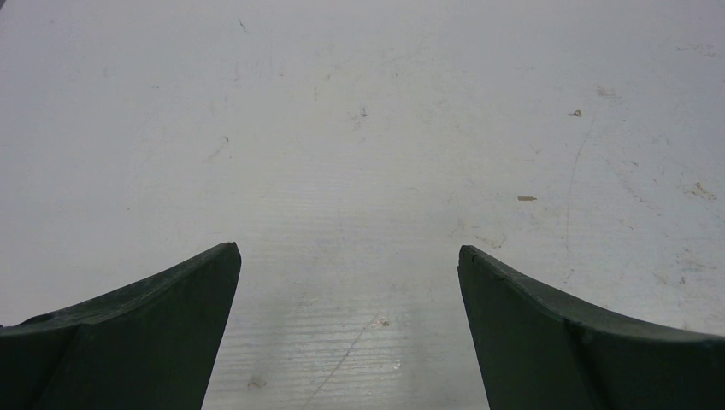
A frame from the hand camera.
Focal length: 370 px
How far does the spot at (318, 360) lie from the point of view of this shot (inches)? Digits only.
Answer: 7.4
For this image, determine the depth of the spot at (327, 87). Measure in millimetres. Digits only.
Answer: 274
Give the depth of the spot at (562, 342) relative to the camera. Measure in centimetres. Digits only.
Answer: 7.3
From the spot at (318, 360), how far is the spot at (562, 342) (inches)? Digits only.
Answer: 5.5
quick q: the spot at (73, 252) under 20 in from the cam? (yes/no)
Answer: Yes.
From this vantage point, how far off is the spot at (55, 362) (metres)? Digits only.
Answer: 0.061
